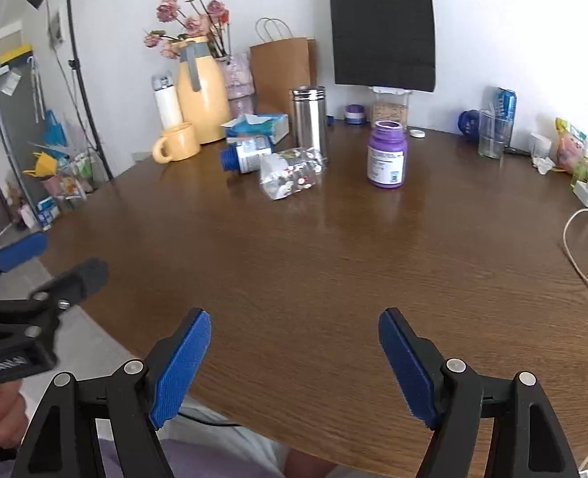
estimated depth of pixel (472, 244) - 296 mm
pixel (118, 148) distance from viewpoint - 1395 mm
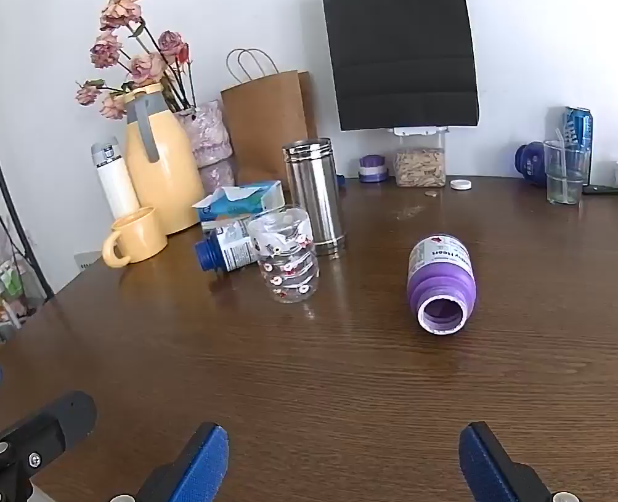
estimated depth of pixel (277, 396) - 293 mm
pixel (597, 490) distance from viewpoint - 148 mm
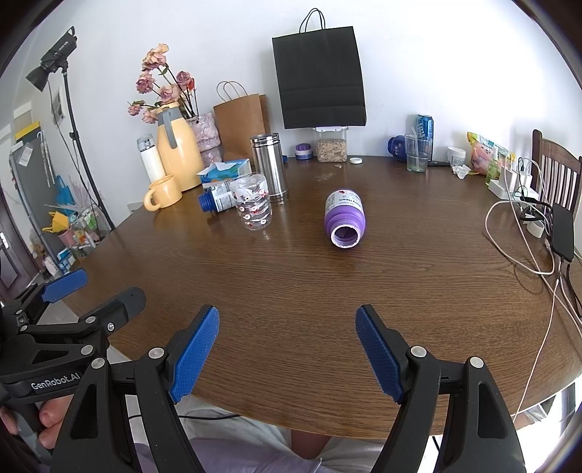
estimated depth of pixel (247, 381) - 193 mm
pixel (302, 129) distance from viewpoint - 729 mm
